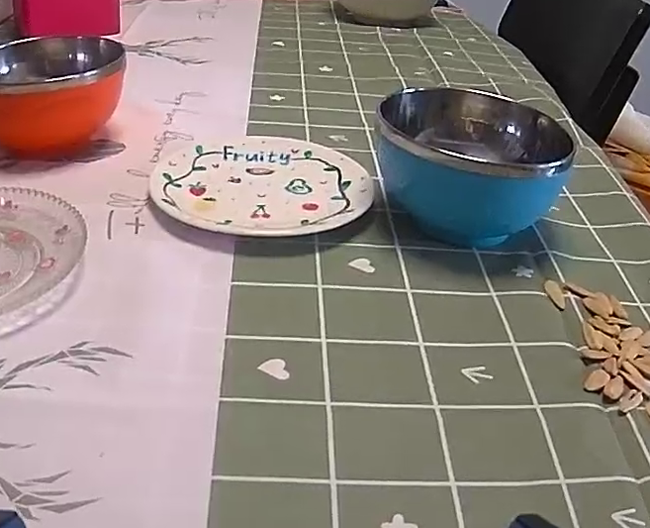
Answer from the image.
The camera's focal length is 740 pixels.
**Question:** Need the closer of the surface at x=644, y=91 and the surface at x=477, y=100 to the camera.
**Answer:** the surface at x=477, y=100

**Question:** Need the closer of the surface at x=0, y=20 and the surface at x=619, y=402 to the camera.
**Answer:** the surface at x=619, y=402

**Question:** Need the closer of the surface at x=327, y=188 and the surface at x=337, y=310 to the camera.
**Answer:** the surface at x=337, y=310

